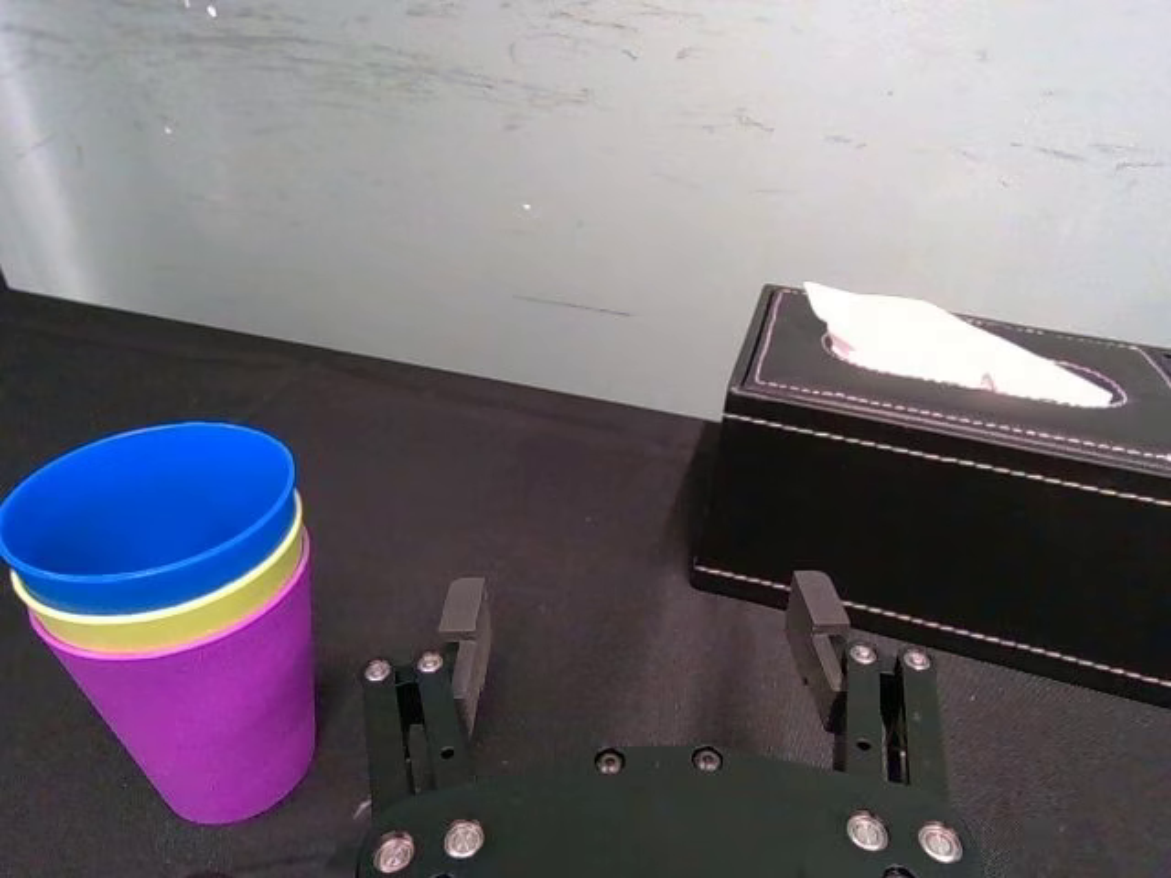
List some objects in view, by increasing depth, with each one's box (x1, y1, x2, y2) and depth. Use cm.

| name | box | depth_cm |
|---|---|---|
| yellow cup | [11, 496, 304, 653] | 15.9 |
| purple cup | [29, 532, 315, 825] | 17.9 |
| blue cup | [0, 423, 296, 615] | 20.2 |
| black leather tissue box | [692, 287, 1171, 706] | 24.7 |
| white tissue | [805, 282, 1111, 408] | 28.3 |

